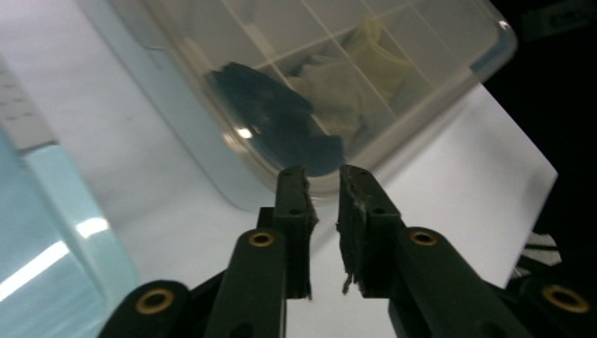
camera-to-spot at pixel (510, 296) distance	6.2 centimeters
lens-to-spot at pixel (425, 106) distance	19.6 centimeters
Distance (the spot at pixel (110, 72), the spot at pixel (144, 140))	5.3 centimeters
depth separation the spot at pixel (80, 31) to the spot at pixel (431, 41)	7.3 centimeters
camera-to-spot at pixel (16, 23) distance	18.7 centimeters
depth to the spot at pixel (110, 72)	20.0 centimeters
